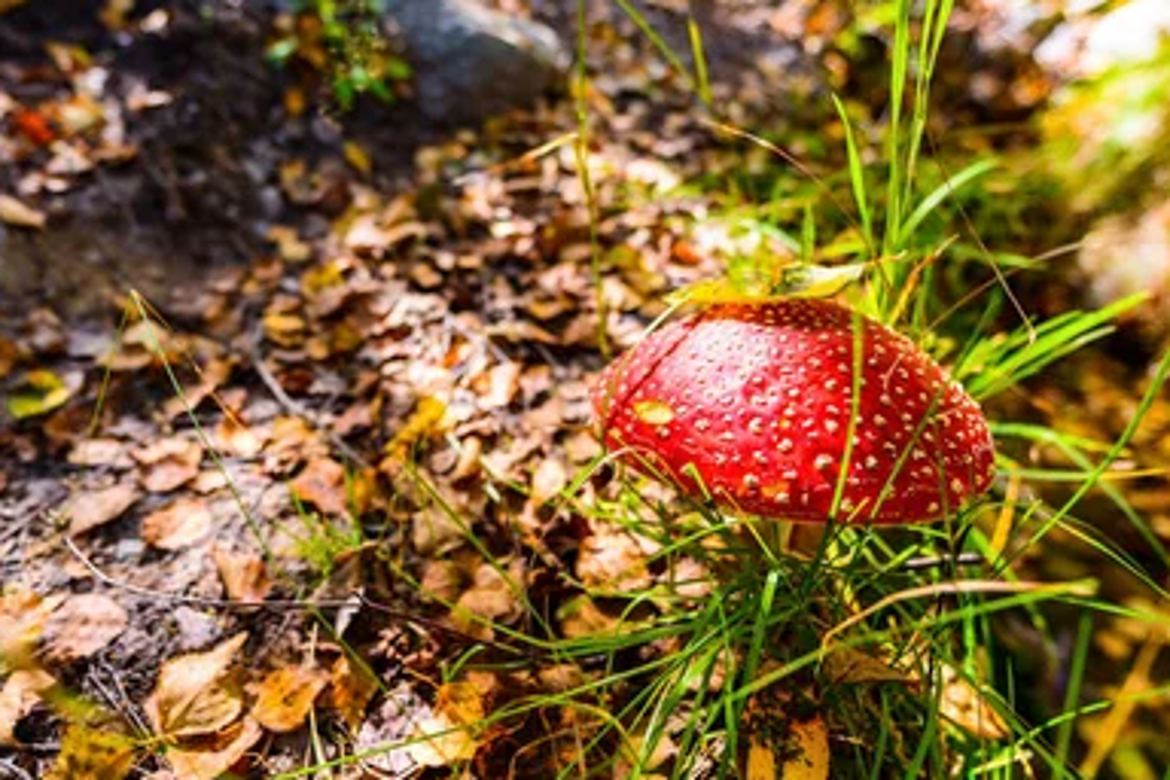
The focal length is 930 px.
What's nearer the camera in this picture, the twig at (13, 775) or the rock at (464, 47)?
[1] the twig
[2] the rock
[1]

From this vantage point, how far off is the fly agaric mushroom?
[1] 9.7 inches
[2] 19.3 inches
[1]

